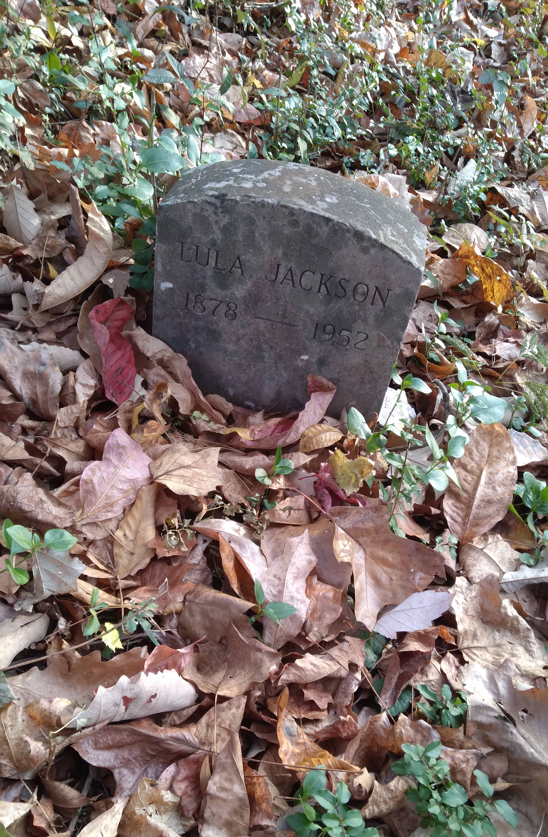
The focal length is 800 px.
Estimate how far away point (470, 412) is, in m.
0.942
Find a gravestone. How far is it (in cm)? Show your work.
Location: (284, 283)
Edges: (158, 235), (404, 328)
Size in the image = √((404 − 158)² + (328 − 235)²) = 263 px
Real size ≈ 32.0 cm
Depth = focal length × real size / size in the image = 800 × 32.0 / 263 = 97.3 cm
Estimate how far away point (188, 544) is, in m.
0.869
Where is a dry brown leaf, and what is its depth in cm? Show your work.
Location: (136, 750)
Edges: (80, 755), (199, 745)
Size in the image = √((199 − 80)² + (755 − 745)²) = 119 px
Real size ≈ 10.9 cm
Depth = focal length × real size / size in the image = 800 × 10.9 / 119 = 73.3 cm
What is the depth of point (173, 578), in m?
0.838
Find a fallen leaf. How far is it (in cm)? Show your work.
Location: (75, 677)
Edges: (12, 690), (144, 662)
Size in the image = √((144 − 12)² + (690 − 662)²) = 135 px
Real size ≈ 12.8 cm
Depth = focal length × real size / size in the image = 800 × 12.8 / 135 = 75.9 cm
